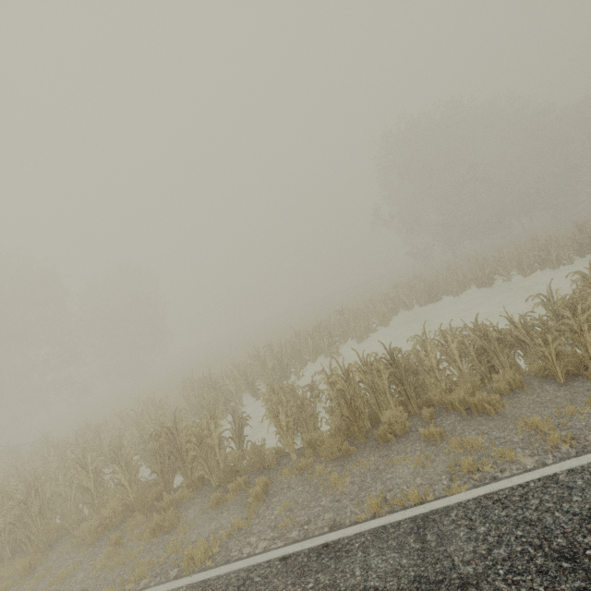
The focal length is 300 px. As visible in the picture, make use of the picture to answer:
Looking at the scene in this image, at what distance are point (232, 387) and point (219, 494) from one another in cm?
732

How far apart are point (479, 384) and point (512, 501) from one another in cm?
358

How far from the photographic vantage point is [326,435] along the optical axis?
22.5 ft

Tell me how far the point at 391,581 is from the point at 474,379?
5.19 meters

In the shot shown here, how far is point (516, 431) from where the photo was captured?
5422 mm

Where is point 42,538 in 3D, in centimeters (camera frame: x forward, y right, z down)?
(779, -665, 641)

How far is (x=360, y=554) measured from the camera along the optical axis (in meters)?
4.15

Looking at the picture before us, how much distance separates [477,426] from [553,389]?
6.24 feet

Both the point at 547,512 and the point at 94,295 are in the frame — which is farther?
the point at 94,295

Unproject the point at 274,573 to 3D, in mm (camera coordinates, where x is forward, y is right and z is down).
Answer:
(4371, -307, 4118)

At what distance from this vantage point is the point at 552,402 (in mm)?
5945

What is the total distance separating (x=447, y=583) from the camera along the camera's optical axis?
338 cm

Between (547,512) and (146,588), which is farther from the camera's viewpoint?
(146,588)

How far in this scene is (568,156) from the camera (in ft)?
105

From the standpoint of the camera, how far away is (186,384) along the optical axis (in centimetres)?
1652

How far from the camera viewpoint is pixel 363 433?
702cm

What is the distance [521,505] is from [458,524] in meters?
0.86

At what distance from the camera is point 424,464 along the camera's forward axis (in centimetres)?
555

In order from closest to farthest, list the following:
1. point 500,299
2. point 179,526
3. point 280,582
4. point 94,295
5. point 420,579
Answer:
point 420,579 < point 280,582 < point 179,526 < point 500,299 < point 94,295

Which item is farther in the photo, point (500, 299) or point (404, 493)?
point (500, 299)

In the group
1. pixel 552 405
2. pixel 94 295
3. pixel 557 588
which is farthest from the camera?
pixel 94 295
